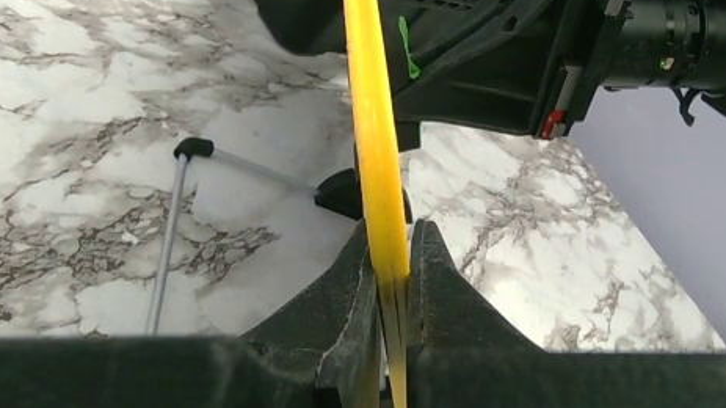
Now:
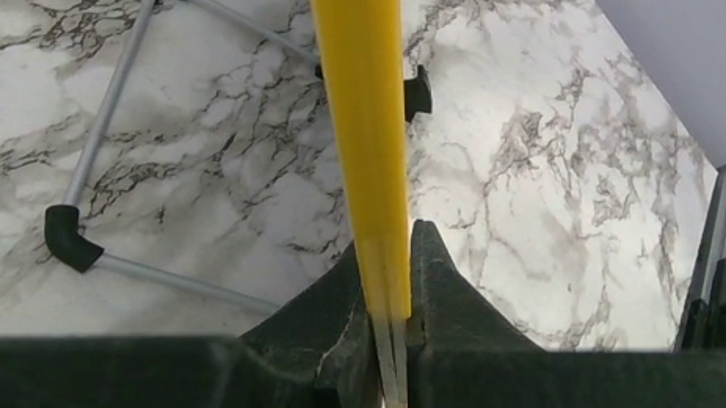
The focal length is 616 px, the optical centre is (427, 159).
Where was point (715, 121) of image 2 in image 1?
out of view
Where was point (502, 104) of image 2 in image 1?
[544, 317]
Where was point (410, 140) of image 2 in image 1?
hidden
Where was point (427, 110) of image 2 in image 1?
hidden
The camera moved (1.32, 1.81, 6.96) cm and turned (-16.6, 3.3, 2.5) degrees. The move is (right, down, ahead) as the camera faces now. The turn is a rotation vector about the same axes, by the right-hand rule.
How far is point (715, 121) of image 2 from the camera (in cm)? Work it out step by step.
Same point in image 1: out of view, so can't triangulate
Depth by eye ~ 76.9 cm
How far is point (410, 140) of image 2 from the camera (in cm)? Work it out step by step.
Same point in image 1: hidden, so can't triangulate
Depth by eye ~ 37.9 cm
